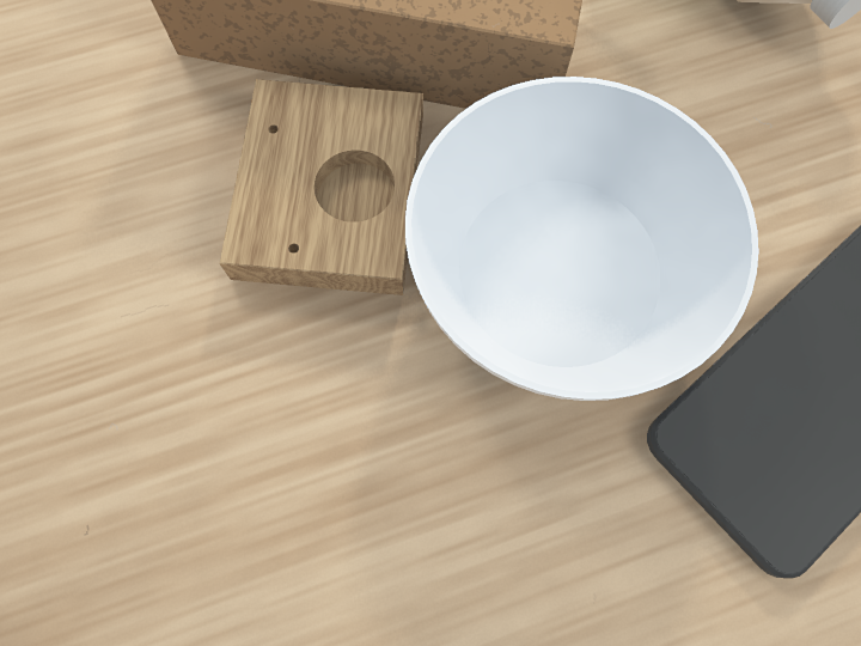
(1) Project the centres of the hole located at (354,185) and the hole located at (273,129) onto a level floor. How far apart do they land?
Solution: 4.6 cm
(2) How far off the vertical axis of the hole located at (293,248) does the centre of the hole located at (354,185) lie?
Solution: 3.8 cm
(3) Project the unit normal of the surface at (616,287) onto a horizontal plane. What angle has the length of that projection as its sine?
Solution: 0°
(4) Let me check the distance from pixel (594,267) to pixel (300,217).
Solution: 12.8 cm
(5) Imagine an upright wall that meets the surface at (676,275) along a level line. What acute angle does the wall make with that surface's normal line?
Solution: 55°
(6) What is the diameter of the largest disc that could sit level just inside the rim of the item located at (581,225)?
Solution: 12.7 cm
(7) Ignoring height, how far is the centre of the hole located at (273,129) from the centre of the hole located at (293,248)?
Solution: 5.9 cm
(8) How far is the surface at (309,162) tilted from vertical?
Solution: 90°
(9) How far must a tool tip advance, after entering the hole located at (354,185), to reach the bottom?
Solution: 1.1 cm
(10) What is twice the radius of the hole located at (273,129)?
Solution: 0.4 cm
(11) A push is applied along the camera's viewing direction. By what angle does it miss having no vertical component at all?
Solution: 72°
